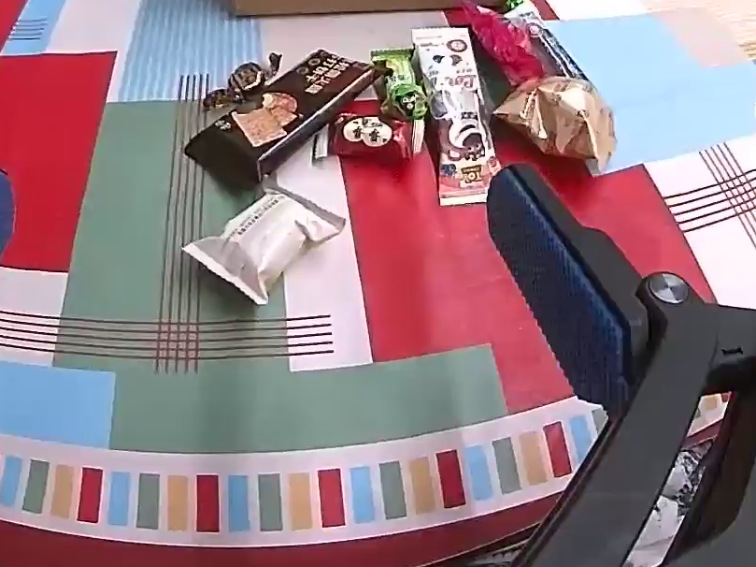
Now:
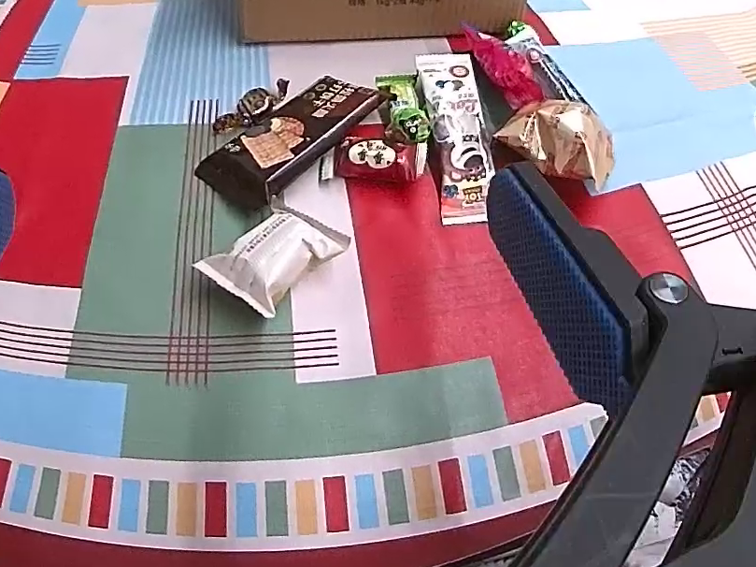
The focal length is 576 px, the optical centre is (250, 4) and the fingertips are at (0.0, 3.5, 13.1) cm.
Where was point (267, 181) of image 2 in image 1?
[259, 159]
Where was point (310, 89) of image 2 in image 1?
[303, 64]
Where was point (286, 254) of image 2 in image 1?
[279, 237]
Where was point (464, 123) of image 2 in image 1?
[463, 99]
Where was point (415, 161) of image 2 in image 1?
[412, 138]
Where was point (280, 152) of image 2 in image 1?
[272, 130]
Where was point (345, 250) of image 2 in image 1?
[340, 231]
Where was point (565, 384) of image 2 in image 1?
[565, 380]
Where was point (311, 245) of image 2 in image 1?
[304, 227]
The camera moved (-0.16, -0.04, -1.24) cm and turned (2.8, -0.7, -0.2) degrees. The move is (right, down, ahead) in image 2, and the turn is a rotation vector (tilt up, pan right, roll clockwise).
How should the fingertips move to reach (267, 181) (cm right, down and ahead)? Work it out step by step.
In image 1: (259, 159)
Lens distortion: small
Corrected for the turn = (259, 159) rotated by (-2.8, 0.7, 0.2) degrees = (266, 190)
Shift in y = 190 - 181 = 9 px, too small to triangulate
Depth ≈ 30.5 cm
Right of the camera ≈ 1.0 cm
Down from the camera ≈ 9.7 cm
From the fingertips = (right, down, depth) - fingertips = (1.0, 9.7, 30.5) - (0.0, 3.5, 13.1) = (1.0, 6.2, 17.4) cm
Between the fingers? no
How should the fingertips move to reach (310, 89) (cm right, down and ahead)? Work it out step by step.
In image 1: (303, 64)
Lens distortion: small
Corrected for the turn = (303, 64) rotated by (-2.8, 0.7, 0.2) degrees = (310, 93)
Shift in y = 93 - 89 = 4 px, too small to triangulate
Depth ≈ 38.1 cm
Right of the camera ≈ 4.1 cm
Down from the camera ≈ 5.7 cm
From the fingertips = (right, down, depth) - fingertips = (4.1, 5.7, 38.1) - (0.0, 3.5, 13.1) = (4.1, 2.2, 25.0) cm
Between the fingers? no
